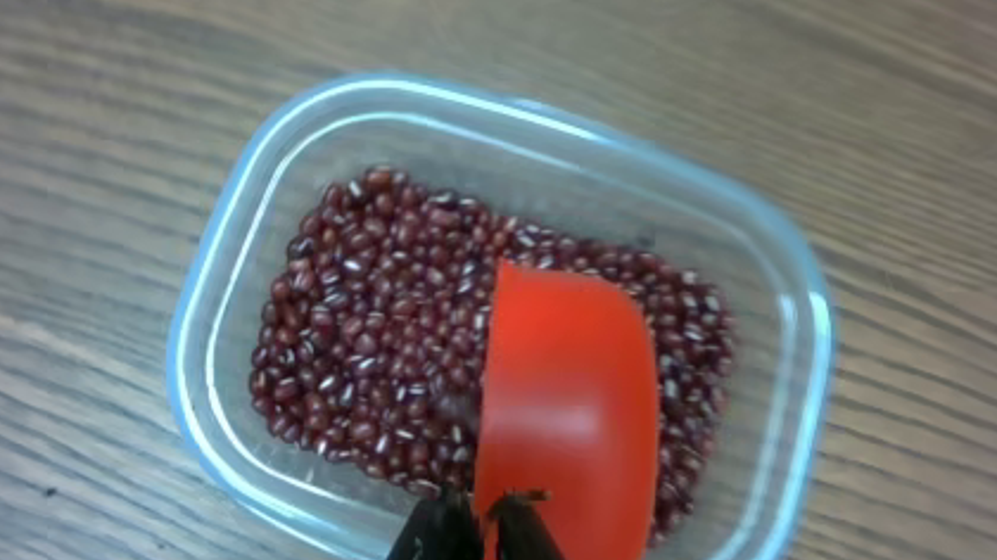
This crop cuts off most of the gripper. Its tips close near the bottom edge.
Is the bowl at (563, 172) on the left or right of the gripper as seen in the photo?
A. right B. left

A

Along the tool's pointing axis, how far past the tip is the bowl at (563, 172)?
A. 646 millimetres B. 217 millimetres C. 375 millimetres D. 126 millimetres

D

